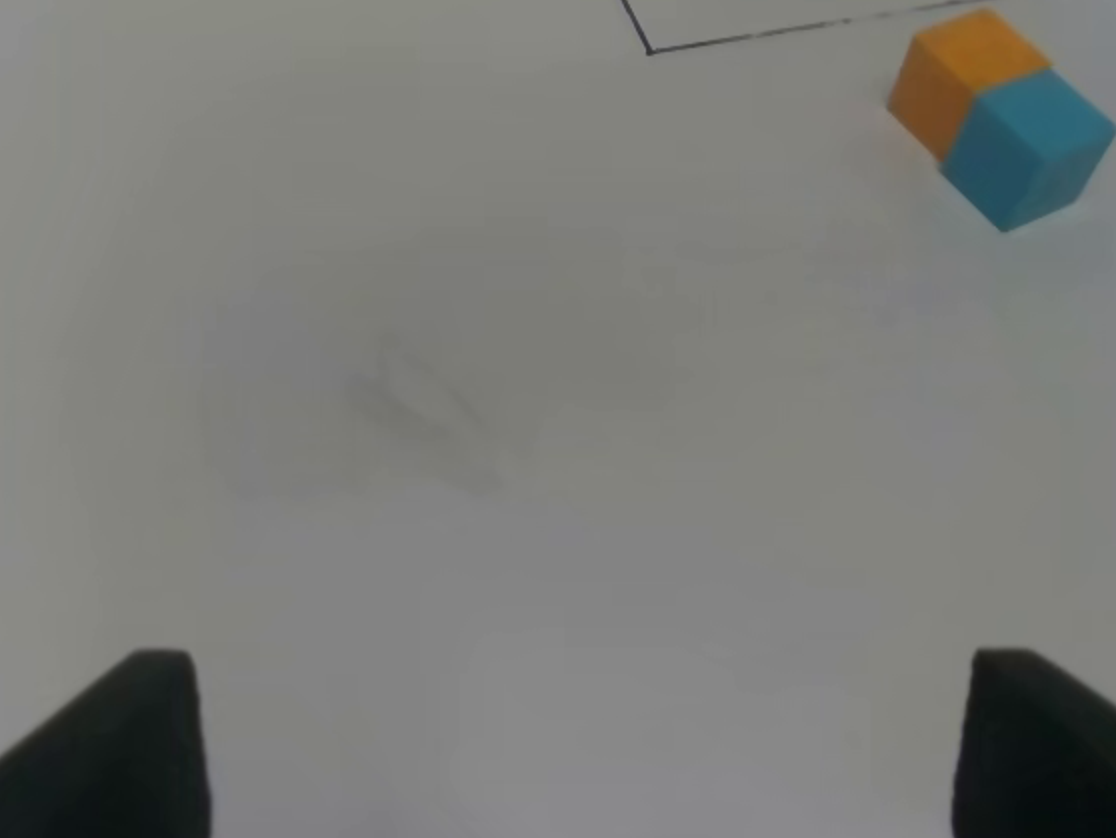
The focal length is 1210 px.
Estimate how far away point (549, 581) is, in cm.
37.8
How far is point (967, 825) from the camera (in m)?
0.121
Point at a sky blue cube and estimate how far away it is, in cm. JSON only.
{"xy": [1031, 147], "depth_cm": 44.4}
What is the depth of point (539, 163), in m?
0.480
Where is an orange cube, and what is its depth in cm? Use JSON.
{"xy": [969, 55], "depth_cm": 47.5}
